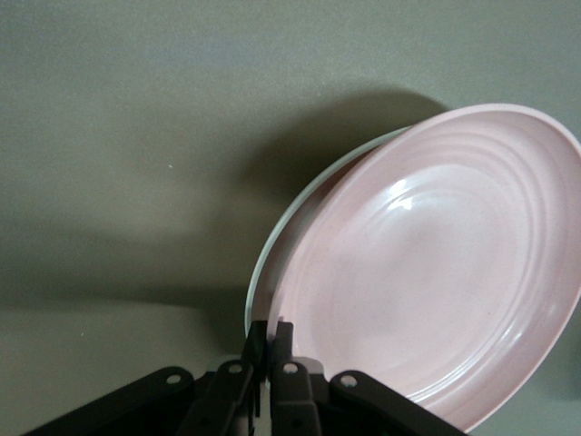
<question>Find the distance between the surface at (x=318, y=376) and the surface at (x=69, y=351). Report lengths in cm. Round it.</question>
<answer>13 centimeters</answer>
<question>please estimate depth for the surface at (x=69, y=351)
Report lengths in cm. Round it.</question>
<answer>18 centimeters</answer>
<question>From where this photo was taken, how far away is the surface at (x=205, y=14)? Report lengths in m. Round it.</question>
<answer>0.14 meters</answer>
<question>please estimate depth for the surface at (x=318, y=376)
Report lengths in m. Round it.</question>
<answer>0.12 meters</answer>
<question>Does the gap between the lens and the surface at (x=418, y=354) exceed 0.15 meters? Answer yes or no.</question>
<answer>yes</answer>
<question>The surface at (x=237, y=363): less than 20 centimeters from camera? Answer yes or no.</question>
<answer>yes</answer>
